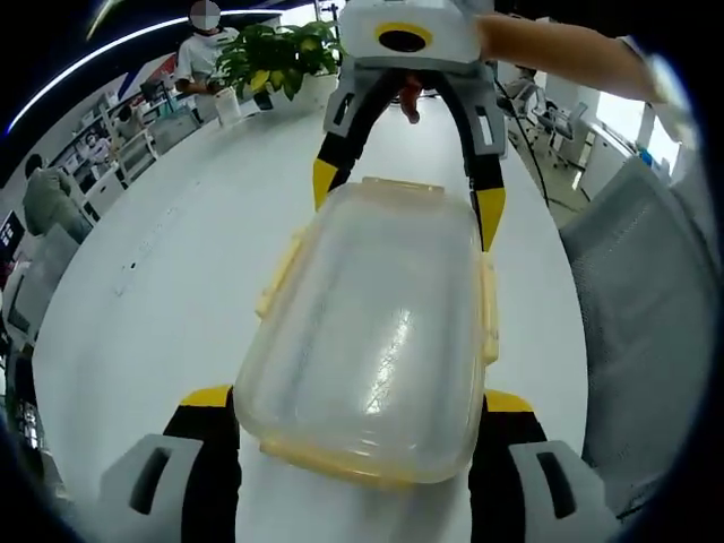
- how far apart point [537, 275] and the food container @ [372, 339]
Give it in cm. Roughly is fine.
- 21 centimetres
- Distance of the food container @ [372, 339] from the lens (cm)? Roughly is fine.
- 9 centimetres
- Range to point [379, 341] (cm)? Roughly is fine.
- 9 centimetres
- Distance from camera to point [537, 275]: does it exceed 9 centimetres? (yes/no)
- yes
- What is the depth value of point [277, 257] (cm)? Roughly is fine.
- 23 centimetres
